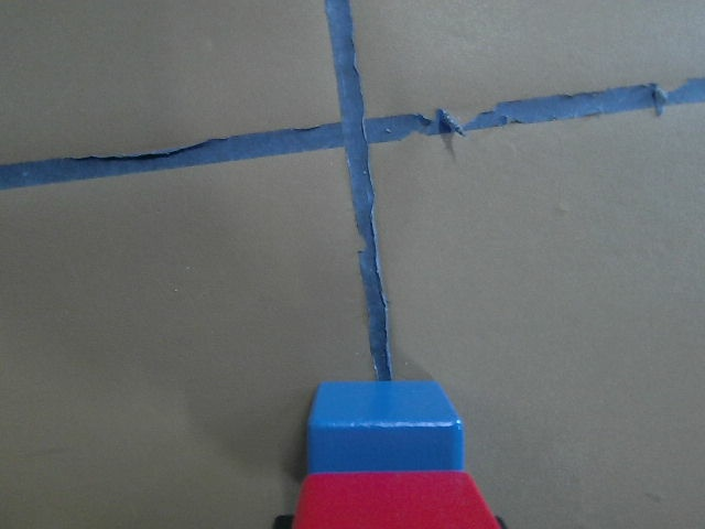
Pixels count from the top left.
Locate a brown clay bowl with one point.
I don't see the brown clay bowl anywhere in the frame.

